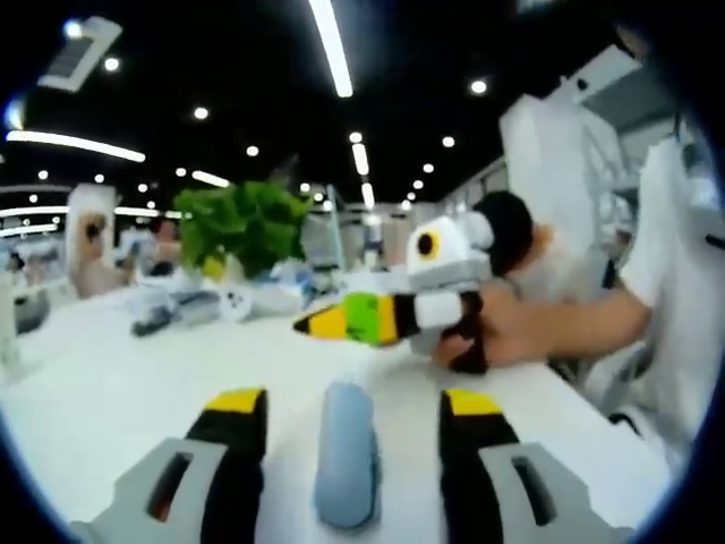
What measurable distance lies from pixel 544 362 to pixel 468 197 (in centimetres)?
580.5

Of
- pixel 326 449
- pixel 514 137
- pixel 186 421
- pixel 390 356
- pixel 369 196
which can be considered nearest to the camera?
pixel 326 449

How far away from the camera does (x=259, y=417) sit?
0.277 feet

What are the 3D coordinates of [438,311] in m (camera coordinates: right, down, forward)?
(0.053, 0.020, 0.157)

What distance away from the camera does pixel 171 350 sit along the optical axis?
229 mm

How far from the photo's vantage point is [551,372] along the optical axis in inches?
6.95

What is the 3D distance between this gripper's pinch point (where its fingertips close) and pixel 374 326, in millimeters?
30

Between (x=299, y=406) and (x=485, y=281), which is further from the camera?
(x=485, y=281)

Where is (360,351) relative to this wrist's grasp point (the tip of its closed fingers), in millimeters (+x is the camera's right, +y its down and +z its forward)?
(2, 31, 144)

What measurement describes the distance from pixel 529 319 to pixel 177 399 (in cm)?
32.8

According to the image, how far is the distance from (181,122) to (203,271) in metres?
3.759

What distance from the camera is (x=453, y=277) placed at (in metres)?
0.200

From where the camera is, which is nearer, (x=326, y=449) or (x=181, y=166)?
(x=326, y=449)

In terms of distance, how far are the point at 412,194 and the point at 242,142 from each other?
409.8 cm

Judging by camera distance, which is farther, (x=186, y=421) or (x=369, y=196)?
(x=369, y=196)

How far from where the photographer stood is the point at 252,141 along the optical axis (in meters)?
3.364

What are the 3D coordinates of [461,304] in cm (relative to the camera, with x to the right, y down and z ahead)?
(7.4, 1.7, 16.6)

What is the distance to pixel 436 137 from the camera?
3.474 m

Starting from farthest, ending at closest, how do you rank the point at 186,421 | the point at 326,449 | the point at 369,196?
1. the point at 369,196
2. the point at 186,421
3. the point at 326,449

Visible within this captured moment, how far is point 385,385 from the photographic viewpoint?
0.645 feet

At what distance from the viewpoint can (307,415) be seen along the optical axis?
0.506 feet

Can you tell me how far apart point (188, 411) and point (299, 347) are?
16.2 centimetres

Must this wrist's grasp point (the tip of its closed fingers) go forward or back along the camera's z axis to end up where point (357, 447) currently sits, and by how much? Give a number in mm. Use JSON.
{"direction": "back", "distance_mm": 54}

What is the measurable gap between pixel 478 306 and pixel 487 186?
17.221ft

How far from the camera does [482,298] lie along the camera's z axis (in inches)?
7.29

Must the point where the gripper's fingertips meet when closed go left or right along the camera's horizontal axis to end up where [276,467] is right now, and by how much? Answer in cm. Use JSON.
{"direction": "left", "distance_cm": 4.5}

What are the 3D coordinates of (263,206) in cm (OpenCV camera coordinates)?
(-19.6, -14.8, 44.1)
